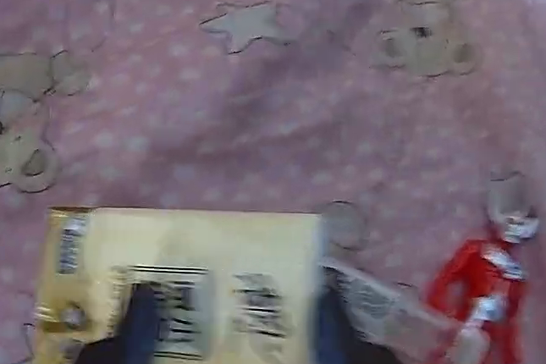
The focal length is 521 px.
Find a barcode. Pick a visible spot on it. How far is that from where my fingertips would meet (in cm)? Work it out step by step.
Where the fingertips would meet: pixel (234, 301), depth ≈ 13.1 cm
Barcode: pixel (72, 246), depth ≈ 13.2 cm
Ahead = object depth − fingertip depth = 13.2 − 13.1 = 0.1 cm
Right of the fingertips ≈ -4.3 cm
Down from the fingertips ≈ -1.3 cm
Straight-line distance = √(ahead² + right² + down²) = √(0.1² + (-4.3)² + (-1.3)²) = 4.5 cm
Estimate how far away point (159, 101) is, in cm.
16.5
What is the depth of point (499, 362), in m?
0.170
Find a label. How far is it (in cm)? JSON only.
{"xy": [370, 295], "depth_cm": 15.8}
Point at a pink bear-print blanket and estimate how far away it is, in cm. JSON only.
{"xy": [150, 15], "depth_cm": 17.3}
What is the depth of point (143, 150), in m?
0.160
